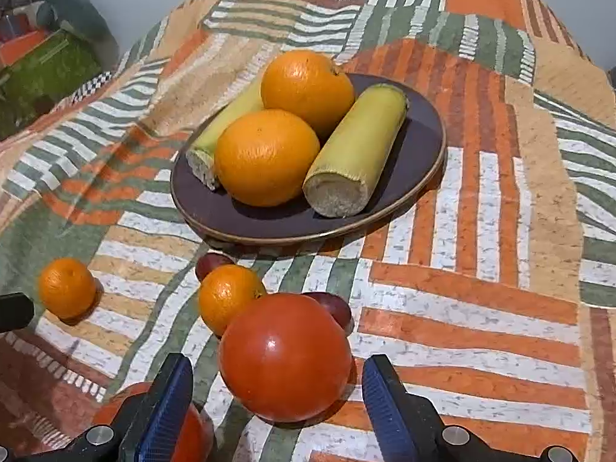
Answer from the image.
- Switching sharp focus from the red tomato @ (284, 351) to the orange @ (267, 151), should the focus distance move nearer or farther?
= farther
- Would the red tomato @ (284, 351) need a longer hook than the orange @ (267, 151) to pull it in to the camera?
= no
